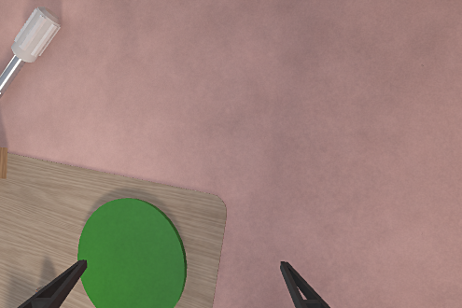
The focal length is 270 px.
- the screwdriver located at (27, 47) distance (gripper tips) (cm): 22.7
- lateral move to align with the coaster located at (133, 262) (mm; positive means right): -44
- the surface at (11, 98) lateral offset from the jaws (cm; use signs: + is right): -17.6
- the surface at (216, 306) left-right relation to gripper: right
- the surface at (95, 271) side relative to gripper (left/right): left
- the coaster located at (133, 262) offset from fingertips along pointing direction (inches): 2.1
